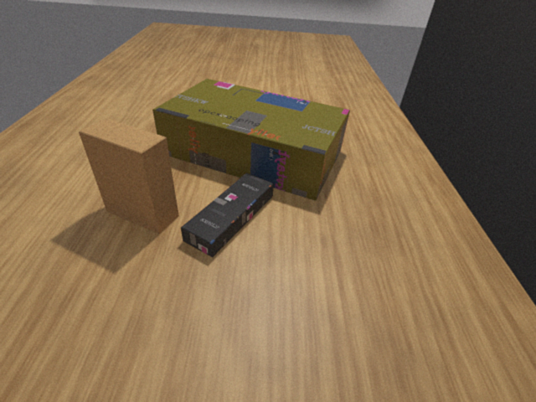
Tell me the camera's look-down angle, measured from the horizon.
40°
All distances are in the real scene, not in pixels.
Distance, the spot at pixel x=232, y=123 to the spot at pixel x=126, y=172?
14.0 centimetres
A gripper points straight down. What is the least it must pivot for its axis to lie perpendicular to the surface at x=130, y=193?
90°
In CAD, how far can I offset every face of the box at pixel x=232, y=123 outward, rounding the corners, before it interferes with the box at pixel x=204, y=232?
1.1 centimetres
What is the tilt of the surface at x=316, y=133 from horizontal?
0°
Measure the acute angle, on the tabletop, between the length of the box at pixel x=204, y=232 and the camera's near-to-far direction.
29°
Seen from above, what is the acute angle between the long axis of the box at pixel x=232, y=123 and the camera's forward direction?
70°
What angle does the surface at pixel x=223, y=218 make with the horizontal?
0°
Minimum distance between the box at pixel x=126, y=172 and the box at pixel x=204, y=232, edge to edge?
2.5 centimetres
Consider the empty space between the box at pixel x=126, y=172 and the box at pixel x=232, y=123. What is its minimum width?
8.8 centimetres
